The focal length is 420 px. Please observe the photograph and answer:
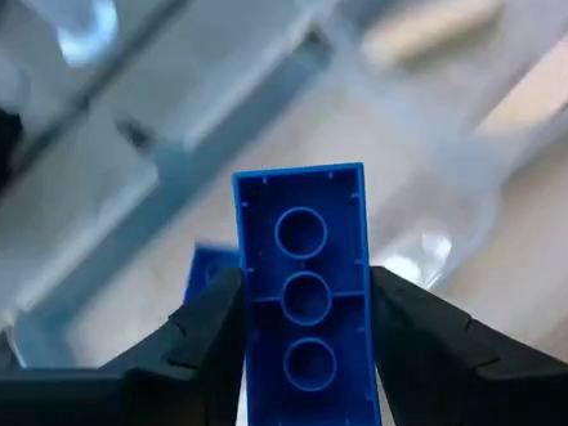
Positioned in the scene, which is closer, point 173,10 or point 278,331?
point 278,331

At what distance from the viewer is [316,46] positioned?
26.5cm

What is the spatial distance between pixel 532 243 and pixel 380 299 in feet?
0.538

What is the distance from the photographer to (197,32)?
154.3cm

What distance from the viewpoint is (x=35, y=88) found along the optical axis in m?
1.802

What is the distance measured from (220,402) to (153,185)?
0.722ft

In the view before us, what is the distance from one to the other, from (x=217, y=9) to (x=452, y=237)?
1.568 metres

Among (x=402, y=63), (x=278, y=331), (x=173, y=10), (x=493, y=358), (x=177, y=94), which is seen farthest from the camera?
(x=173, y=10)

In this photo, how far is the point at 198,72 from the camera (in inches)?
58.37

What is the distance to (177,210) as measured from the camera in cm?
28.5

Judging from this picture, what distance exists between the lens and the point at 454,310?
79 mm

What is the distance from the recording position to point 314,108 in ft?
0.906

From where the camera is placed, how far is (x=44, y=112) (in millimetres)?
1730

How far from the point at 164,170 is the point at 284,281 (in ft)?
0.620

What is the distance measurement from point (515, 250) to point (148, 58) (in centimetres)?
165.0

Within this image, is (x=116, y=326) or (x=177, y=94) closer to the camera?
(x=116, y=326)

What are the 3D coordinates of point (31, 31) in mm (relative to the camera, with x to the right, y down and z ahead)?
(-1227, -883, 1956)

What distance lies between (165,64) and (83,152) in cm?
46.2

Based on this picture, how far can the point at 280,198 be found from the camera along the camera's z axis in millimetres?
105

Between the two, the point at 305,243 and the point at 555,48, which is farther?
the point at 555,48

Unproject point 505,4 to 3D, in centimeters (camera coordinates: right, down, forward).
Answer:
(13.4, -12.7, 25.8)

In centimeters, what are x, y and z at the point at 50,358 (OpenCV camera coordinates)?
(-15.0, 9.4, 25.9)

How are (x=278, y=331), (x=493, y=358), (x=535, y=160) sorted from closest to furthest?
1. (x=493, y=358)
2. (x=278, y=331)
3. (x=535, y=160)
